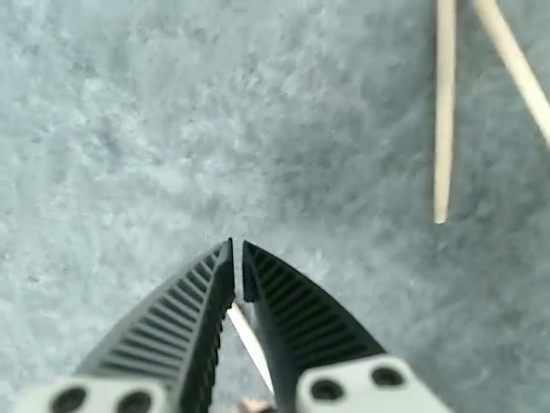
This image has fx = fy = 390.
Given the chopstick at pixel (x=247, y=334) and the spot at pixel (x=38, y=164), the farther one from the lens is the chopstick at pixel (x=247, y=334).
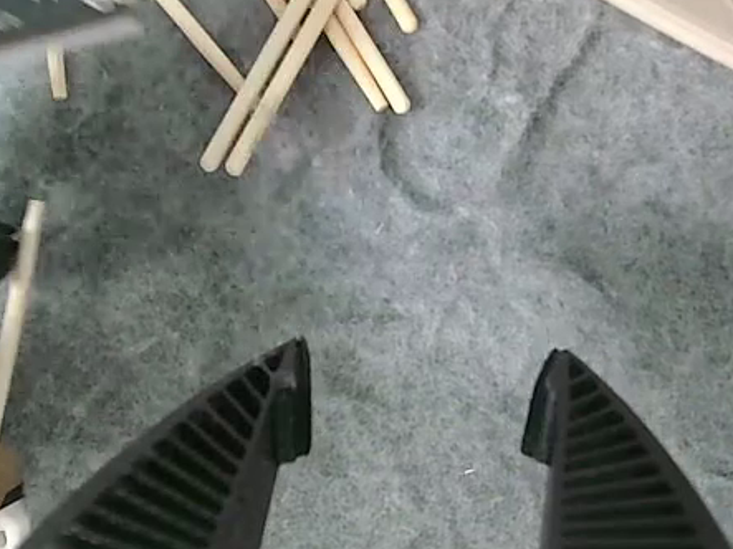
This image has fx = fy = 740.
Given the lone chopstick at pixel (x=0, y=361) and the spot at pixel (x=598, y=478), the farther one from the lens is the lone chopstick at pixel (x=0, y=361).
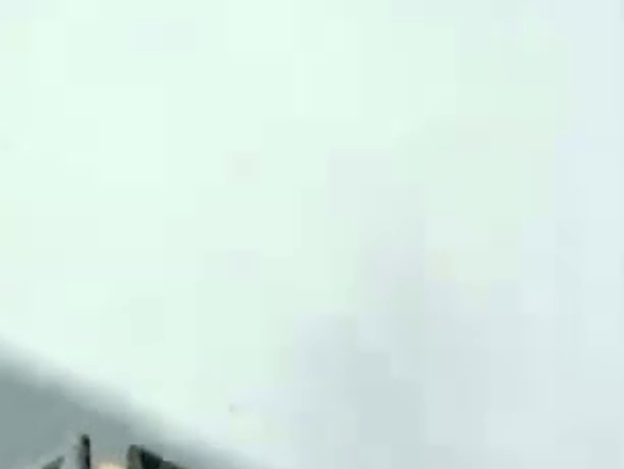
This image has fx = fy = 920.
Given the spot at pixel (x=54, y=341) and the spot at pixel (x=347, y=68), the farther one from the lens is the spot at pixel (x=54, y=341).
